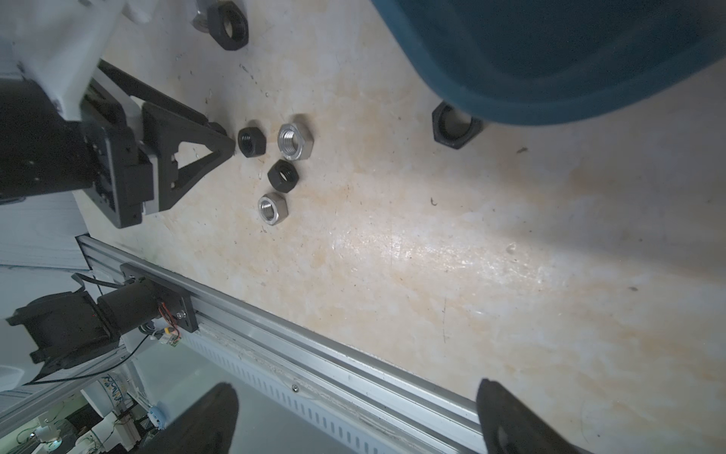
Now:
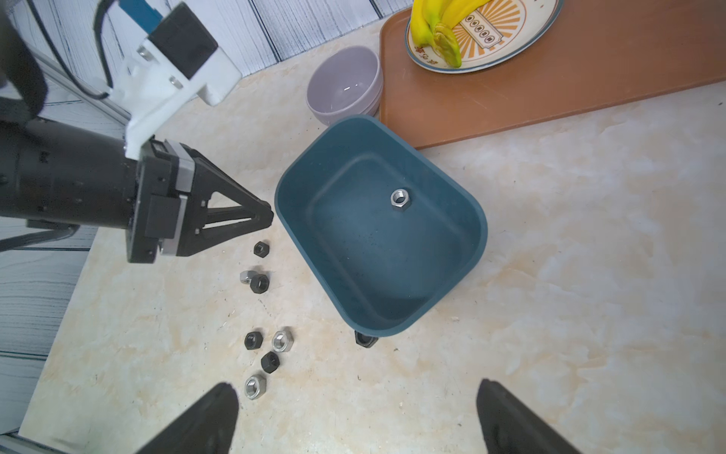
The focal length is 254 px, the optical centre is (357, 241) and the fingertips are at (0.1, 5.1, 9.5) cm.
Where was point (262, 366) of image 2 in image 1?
[273, 184]
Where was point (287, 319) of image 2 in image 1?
[296, 99]
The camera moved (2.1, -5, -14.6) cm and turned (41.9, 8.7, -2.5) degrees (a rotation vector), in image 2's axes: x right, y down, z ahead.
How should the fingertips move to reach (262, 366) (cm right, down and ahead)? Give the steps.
Match in image 1: (273, 184)
Lens distortion: small
With the camera's turn undone = (273, 184) rotated by (-41.9, -8.7, 2.5) degrees = (211, 381)
Parallax in x = 211 - 262 = -51 px
Pixels from centre = 211 - 357 = -146 px
Depth = (focal length * move right - pixels from centre * move ahead) / parallax = (254 * 2.1 - (-146) * (-14.6)) / (-51) = (533.4 - 2131.6) / (-51) = -1598.2 / (-51) = 31.3 cm
Right of the camera ~ -11.7 cm
Down from the camera ~ 14.4 cm
Offset = (right, down, depth) - fingertips = (-11.7, 14.4, 31.3) - (0.1, 5.1, 9.5) = (-11.8, 9.3, 21.8) cm
Is that point where the fingertips would close? no
